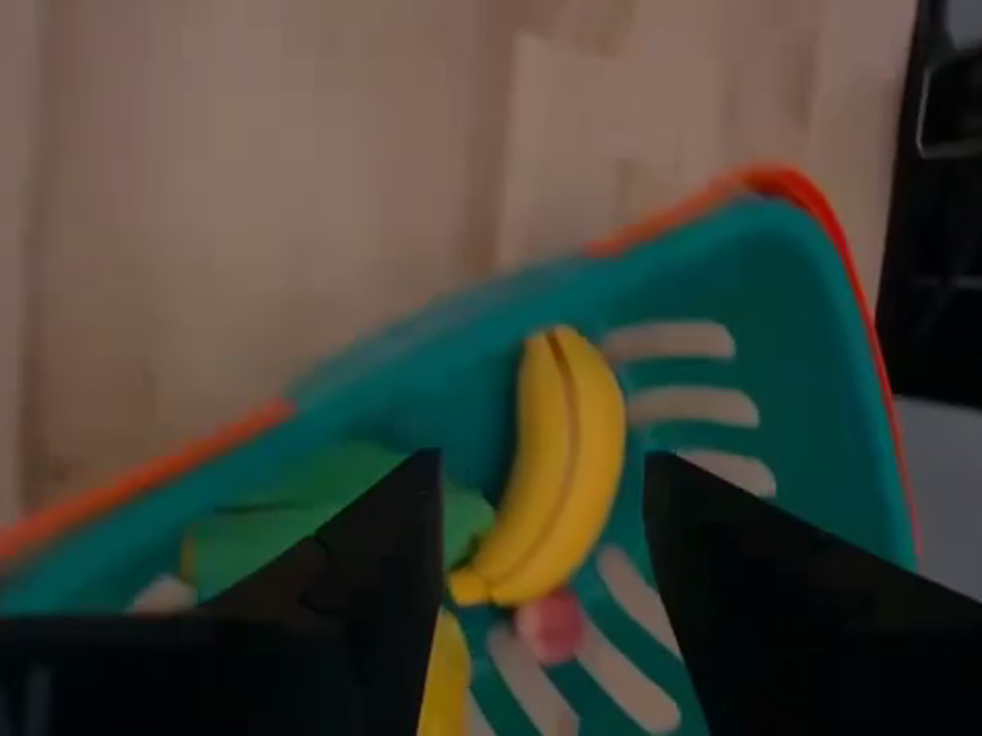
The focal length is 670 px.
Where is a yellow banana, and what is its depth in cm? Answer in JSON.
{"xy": [564, 458], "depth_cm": 21.4}
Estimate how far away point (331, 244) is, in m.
0.214
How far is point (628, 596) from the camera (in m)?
0.248
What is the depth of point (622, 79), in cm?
24.9
